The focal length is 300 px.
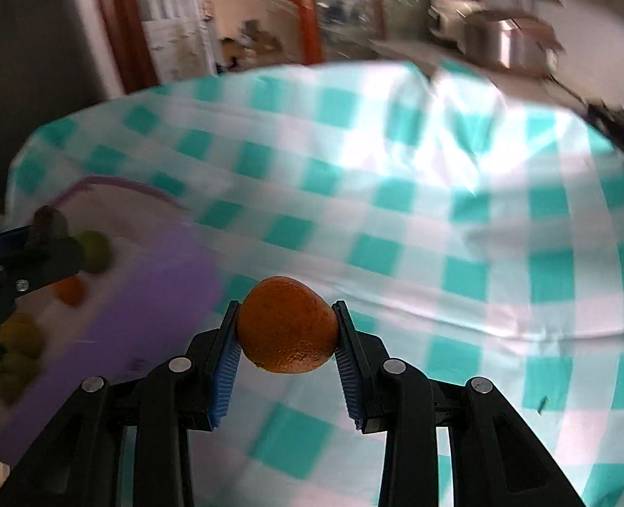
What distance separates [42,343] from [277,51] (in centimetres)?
534.5

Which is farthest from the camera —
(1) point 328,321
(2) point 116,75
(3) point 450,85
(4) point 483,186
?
(2) point 116,75

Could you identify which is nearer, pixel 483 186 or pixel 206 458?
pixel 206 458

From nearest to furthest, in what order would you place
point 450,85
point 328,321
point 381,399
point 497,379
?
1. point 381,399
2. point 328,321
3. point 497,379
4. point 450,85

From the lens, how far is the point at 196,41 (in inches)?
78.42

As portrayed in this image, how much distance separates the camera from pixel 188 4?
5.699 ft

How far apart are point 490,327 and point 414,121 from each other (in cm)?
27.3

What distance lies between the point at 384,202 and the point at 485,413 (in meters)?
0.364

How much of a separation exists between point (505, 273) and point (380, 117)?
0.262m

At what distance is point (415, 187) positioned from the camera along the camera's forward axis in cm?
39.9

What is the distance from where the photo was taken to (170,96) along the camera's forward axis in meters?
0.434

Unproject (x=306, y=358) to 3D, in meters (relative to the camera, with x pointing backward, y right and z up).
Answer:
(-0.090, -0.001, -0.033)

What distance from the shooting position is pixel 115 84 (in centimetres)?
83.9

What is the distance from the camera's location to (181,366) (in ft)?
0.245

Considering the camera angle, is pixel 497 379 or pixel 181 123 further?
pixel 181 123

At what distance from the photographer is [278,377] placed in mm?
246

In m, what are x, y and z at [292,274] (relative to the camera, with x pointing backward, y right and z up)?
(-0.327, -0.022, -0.023)

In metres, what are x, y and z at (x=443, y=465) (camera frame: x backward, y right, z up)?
(-0.178, 0.111, -0.174)

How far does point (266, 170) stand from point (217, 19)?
517.9 cm

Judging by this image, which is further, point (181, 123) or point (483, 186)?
point (181, 123)

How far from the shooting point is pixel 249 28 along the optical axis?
3.979 meters

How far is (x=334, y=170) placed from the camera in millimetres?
428

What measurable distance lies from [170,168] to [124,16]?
3.196 feet
